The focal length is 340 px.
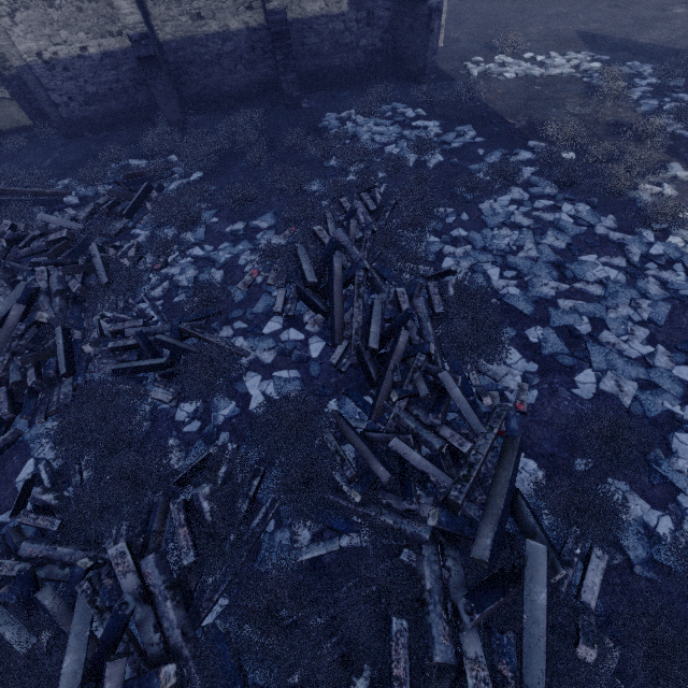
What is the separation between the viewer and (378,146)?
10570mm

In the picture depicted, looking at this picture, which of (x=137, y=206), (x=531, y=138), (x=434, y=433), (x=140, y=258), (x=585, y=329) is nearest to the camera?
(x=434, y=433)

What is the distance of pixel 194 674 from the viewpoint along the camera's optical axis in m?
3.85

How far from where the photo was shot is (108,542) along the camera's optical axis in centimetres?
481

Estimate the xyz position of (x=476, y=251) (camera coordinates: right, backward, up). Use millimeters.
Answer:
(2928, -7586, 2051)

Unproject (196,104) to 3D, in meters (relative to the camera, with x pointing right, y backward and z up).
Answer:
(-5.62, -13.09, 9.10)

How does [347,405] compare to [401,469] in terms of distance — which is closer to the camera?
[401,469]

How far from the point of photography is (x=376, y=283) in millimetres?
7117

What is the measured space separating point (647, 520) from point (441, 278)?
492cm

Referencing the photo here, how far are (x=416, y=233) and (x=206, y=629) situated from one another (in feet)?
25.8

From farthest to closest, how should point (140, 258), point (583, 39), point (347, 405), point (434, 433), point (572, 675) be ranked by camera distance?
point (583, 39), point (140, 258), point (347, 405), point (434, 433), point (572, 675)

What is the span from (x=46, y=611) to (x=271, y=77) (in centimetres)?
1588

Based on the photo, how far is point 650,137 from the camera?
9.44 metres

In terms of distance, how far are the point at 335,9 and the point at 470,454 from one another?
14.9m

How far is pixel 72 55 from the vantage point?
11312mm

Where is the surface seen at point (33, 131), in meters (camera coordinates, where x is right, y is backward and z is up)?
(-12.17, -13.50, 8.33)

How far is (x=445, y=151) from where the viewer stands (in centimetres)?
1023

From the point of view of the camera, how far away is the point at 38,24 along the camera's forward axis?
1062 cm

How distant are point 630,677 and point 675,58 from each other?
18.7 metres

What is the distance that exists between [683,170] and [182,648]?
45.1 ft

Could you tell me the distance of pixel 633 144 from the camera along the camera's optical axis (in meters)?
9.55

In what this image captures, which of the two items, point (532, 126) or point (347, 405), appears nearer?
point (347, 405)

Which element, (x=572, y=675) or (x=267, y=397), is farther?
(x=267, y=397)
